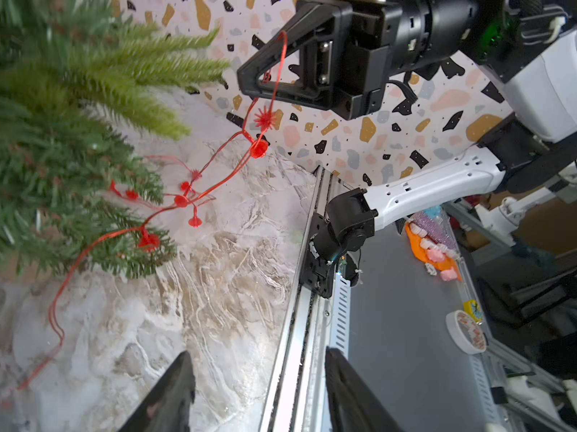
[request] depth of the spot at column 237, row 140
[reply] Depth: 63.8 cm.
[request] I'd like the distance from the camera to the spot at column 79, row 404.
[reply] It's about 22.4 cm away.
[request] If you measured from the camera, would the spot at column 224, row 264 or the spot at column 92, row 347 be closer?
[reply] The spot at column 92, row 347 is nearer the lens.
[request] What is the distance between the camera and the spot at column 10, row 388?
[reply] Roughly 20.3 cm from the viewpoint.
